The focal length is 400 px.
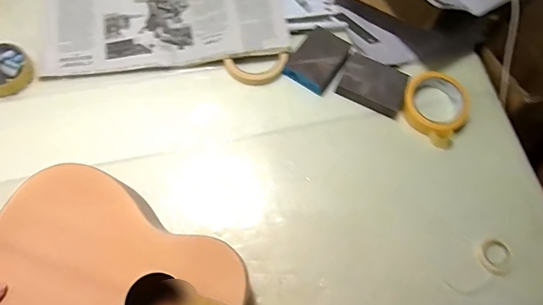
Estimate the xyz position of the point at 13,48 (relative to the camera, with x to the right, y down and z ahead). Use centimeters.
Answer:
(-39.8, -16.0, 61.0)

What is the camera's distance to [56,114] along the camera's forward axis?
1.938 feet

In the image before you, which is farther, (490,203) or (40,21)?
(40,21)

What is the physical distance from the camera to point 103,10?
632 millimetres

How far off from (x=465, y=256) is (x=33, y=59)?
0.70 meters

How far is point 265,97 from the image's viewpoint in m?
0.61

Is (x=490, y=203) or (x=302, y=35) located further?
(x=302, y=35)

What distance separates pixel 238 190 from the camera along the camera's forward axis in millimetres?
564

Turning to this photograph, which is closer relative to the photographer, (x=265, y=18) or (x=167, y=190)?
(x=167, y=190)

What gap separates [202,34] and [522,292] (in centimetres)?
58.6

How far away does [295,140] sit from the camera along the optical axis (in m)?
0.59

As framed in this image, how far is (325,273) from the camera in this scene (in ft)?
1.72

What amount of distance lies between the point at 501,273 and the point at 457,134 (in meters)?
0.20

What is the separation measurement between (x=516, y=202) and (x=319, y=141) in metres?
0.29

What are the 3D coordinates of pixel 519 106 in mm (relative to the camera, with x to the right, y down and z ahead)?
(388, -72, 619)

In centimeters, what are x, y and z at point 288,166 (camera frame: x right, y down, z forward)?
(2.5, 2.0, 57.6)

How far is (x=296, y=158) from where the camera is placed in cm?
58.0

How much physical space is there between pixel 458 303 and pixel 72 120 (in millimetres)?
599

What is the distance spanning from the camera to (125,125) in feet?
1.97

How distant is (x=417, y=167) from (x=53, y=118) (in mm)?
544

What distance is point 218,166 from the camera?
57.3 cm
